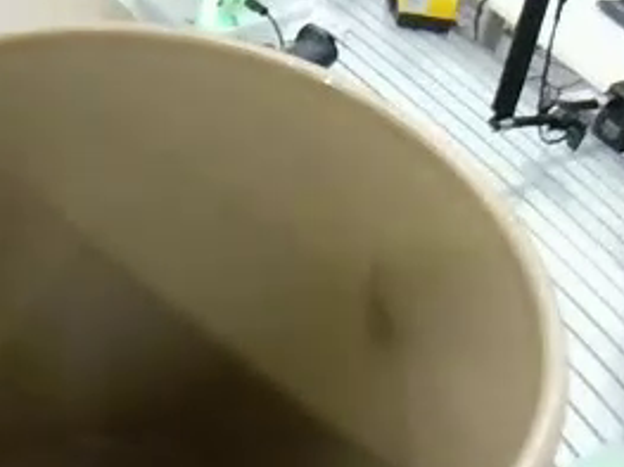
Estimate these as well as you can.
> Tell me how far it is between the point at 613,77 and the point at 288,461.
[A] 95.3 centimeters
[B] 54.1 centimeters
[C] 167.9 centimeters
[A] 95.3 centimeters
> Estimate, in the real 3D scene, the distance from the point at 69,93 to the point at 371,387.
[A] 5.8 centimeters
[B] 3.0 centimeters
[A] 5.8 centimeters
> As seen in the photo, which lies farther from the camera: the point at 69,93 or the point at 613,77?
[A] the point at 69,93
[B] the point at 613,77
[B] the point at 613,77
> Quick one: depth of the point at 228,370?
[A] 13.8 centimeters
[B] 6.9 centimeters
[A] 13.8 centimeters
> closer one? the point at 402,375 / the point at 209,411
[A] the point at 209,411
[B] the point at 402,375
[B] the point at 402,375
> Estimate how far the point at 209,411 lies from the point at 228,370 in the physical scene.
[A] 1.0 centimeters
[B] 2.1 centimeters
[A] 1.0 centimeters
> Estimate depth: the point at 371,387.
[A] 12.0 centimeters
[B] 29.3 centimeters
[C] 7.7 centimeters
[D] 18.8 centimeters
[A] 12.0 centimeters
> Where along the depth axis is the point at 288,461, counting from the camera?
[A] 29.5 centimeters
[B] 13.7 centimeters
[B] 13.7 centimeters
